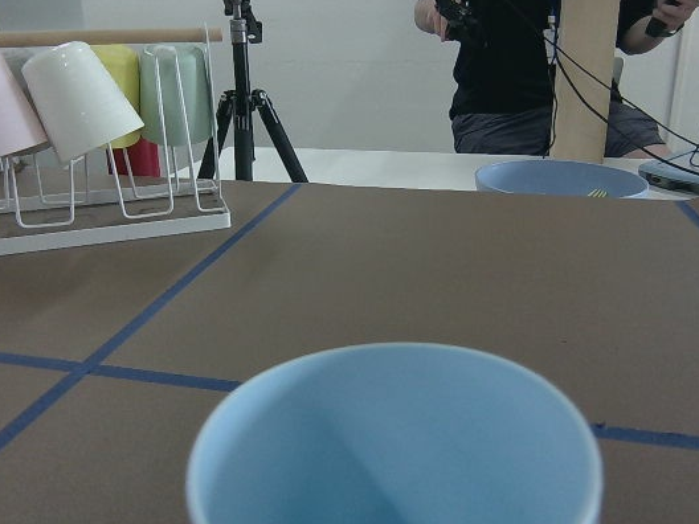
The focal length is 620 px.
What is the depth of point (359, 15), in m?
2.415
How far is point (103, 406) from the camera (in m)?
0.307
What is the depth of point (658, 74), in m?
2.270
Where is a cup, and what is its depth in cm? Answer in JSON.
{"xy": [84, 109], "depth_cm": 49.1}
